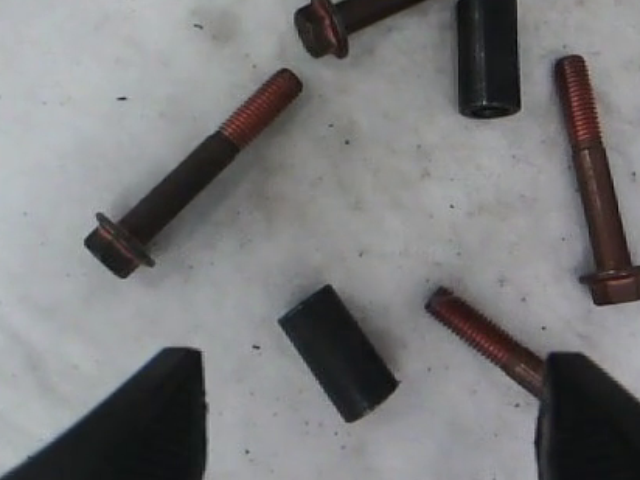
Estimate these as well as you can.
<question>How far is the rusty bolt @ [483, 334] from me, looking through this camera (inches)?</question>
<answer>The camera is 8.3 inches from the rusty bolt @ [483, 334].</answer>
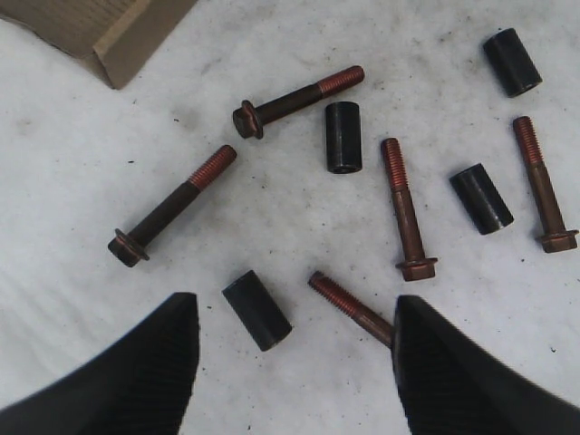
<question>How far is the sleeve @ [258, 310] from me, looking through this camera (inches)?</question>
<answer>The camera is 7.9 inches from the sleeve @ [258, 310].</answer>
